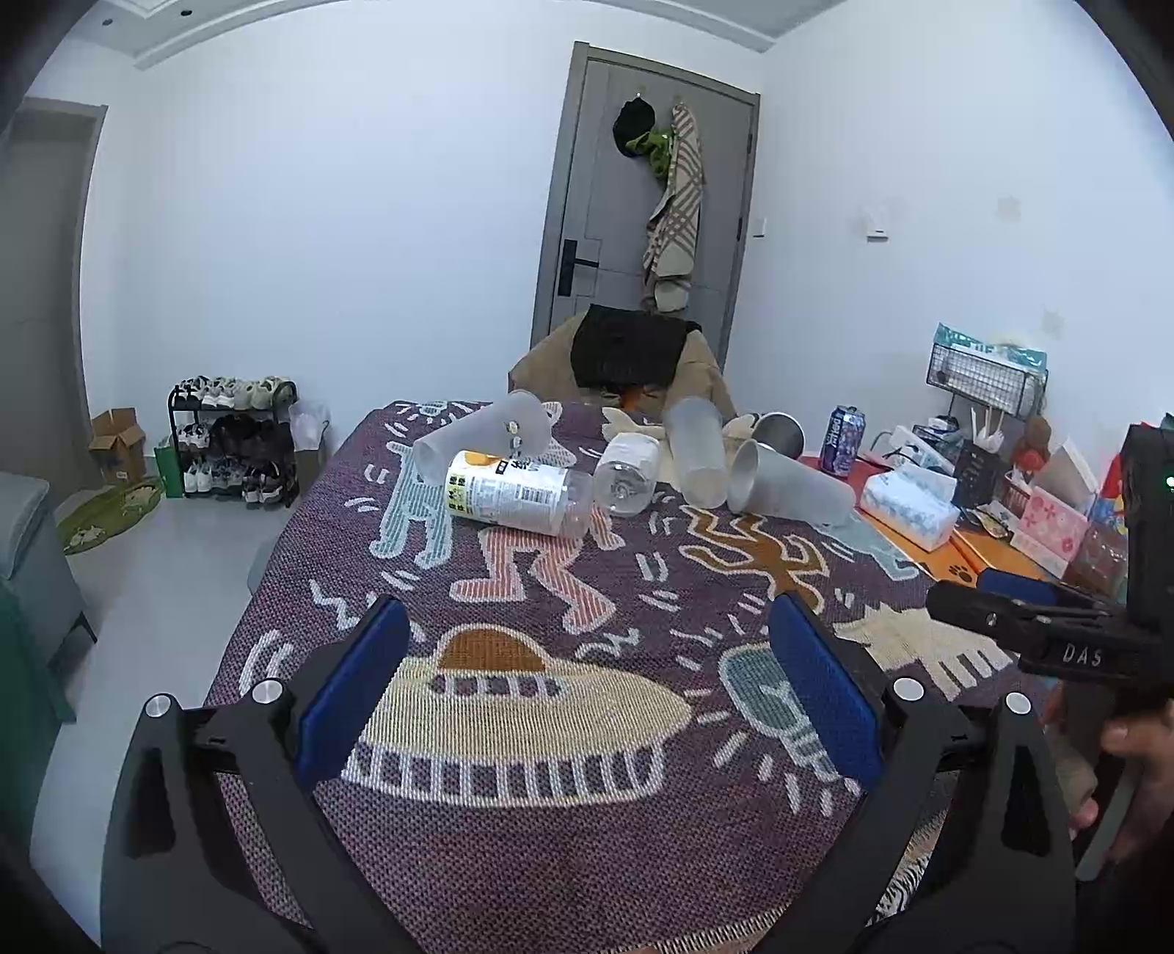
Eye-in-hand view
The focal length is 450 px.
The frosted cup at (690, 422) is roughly 6 cm across.
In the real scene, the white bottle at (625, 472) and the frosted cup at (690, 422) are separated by 19 cm, point to point.
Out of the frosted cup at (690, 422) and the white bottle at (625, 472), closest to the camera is the white bottle.
